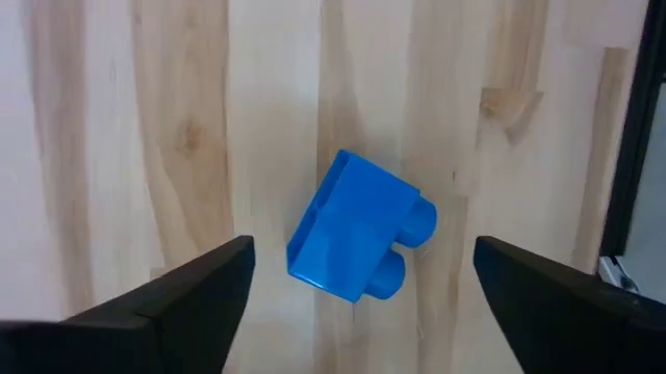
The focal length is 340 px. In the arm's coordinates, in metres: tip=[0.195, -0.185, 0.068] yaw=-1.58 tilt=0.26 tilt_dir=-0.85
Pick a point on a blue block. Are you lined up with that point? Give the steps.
Blue block: pixel (368, 212)
Going straight down, the gripper lands at: (341, 217)
Offset right in the picture ≈ 0.013 m
Offset up in the picture ≈ 0.001 m
Picture right, in the arm's axes = (cos(yaw), sin(yaw)) = (cos(-1.58), sin(-1.58)) = (-0.009, -1.000)
Picture up, in the arm's axes = (-sin(yaw), cos(yaw)) = (1.000, -0.009)
Move = offset right × picture right + offset up × picture up = 0.013 × (-0.009, -1.000) + 0.001 × (1.000, -0.009) = (0.001, -0.013) m
Goal = tip + move = (0.195, -0.185) + (0.001, -0.013) = (0.196, -0.198) m
Distance to move = √(0.001² + (-0.013)²) = 0.013 m
Lined up (within 0.02 m)? 0.013 < 0.02, so yes
